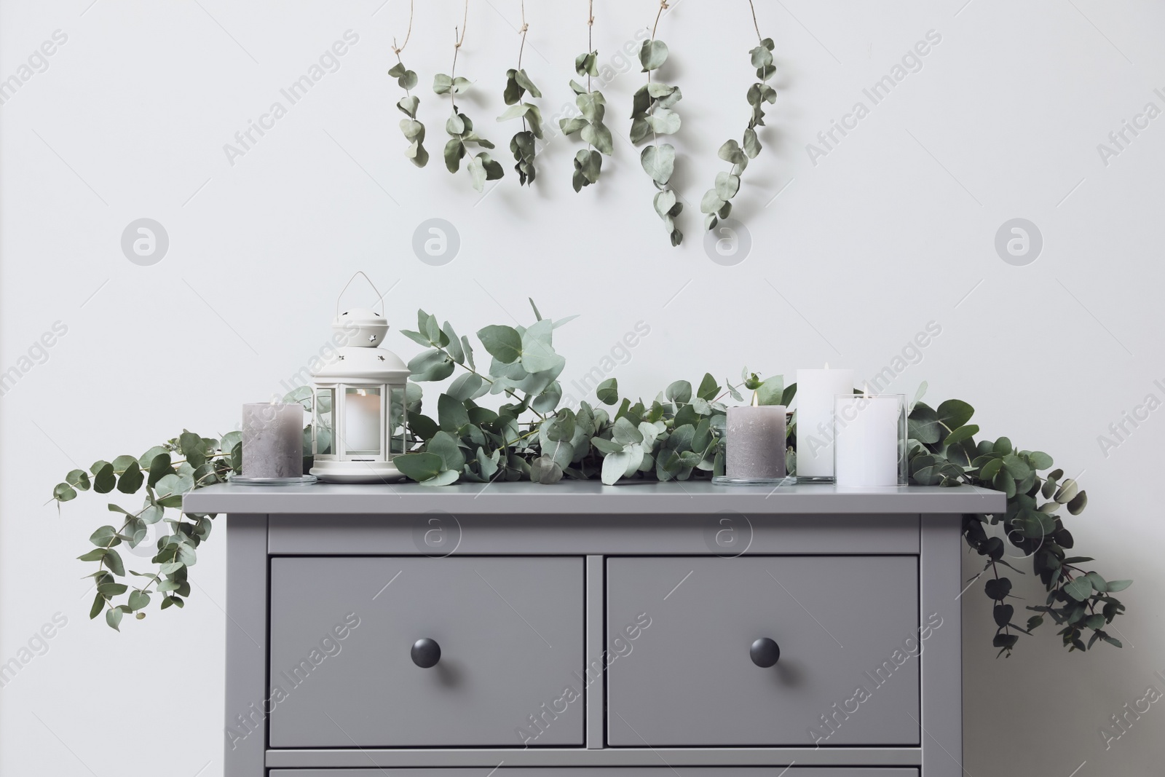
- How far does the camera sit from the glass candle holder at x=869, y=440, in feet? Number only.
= 3.8
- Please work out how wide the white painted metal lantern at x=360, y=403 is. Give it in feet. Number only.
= 0.4
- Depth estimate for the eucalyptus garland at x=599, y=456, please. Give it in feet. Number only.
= 4.4
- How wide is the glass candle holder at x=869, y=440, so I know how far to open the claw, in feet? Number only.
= 0.3
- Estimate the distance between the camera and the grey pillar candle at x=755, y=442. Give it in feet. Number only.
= 3.9
